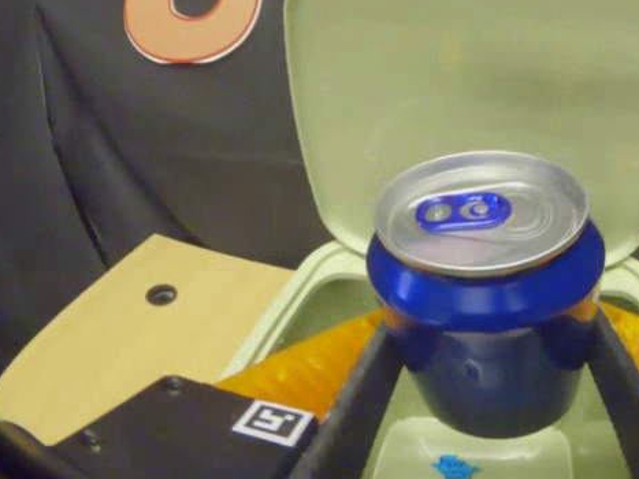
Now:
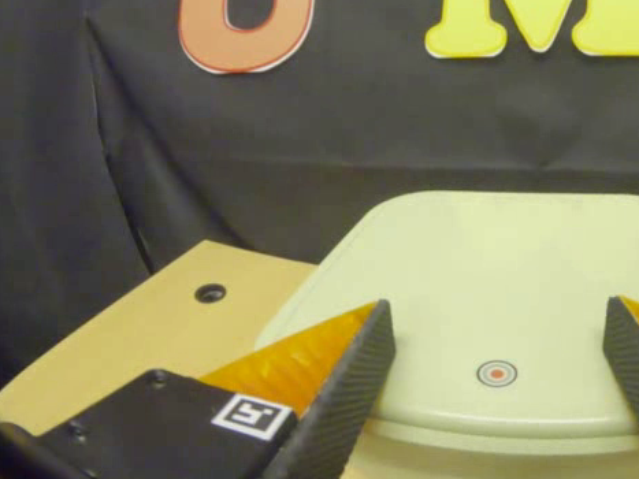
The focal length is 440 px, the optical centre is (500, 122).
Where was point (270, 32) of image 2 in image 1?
[216, 20]
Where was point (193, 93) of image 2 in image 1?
[138, 84]
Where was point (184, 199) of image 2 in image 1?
[133, 193]
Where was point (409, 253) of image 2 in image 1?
hidden
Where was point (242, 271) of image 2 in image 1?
[193, 271]
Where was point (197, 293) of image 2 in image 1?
[149, 294]
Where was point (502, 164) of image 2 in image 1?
hidden
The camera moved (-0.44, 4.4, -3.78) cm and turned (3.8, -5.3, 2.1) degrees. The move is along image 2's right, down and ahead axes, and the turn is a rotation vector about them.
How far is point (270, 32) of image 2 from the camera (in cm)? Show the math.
Same point in image 1: (216, 20)
Lens distortion: too large to triangulate
Estimated depth: about 58.8 cm
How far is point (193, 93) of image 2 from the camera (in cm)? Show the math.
Same point in image 1: (138, 84)
Lens distortion: too large to triangulate
Estimated depth: about 60.4 cm
